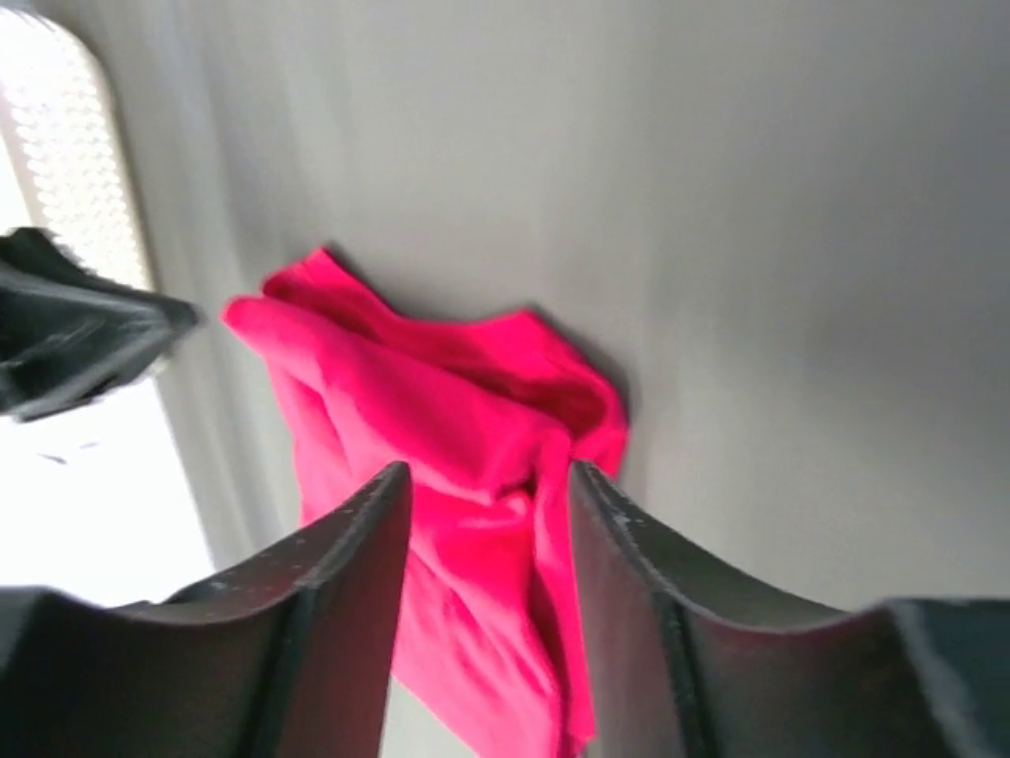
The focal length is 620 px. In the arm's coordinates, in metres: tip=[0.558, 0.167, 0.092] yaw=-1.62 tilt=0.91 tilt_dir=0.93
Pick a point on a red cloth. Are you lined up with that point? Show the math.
Red cloth: at (490, 406)
Where the gripper would land if lowered straight down: (646, 391)
Offset right in the image ≈ -0.046 m
Offset up in the image ≈ -0.014 m
Image right, in the arm's axes = (cos(yaw), sin(yaw)) = (cos(-1.62), sin(-1.62)) = (-0.049, -0.999)
Image up, in the arm's axes = (-sin(yaw), cos(yaw)) = (0.999, -0.049)
Move = offset right × image right + offset up × image up = -0.046 × (-0.049, -0.999) + (-0.014) × (0.999, -0.049) = (-0.012, 0.047) m
Goal = tip + move = (0.558, 0.167) + (-0.012, 0.047) = (0.546, 0.214) m
Distance to move = √((-0.012)² + 0.047²) = 0.049 m
Lined up (within 0.02 m)? 0.049 ≥ 0.02, so no
